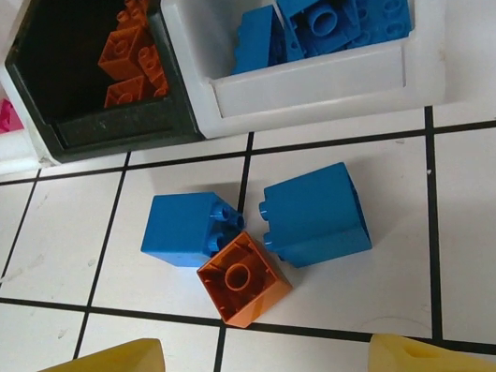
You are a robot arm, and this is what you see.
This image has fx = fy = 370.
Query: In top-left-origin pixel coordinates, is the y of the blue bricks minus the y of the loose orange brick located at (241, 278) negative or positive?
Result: negative
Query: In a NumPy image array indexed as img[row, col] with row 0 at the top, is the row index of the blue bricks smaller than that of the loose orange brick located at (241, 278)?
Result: yes
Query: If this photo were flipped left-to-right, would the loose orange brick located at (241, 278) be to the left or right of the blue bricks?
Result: right
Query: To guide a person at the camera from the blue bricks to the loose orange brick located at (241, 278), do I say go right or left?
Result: left
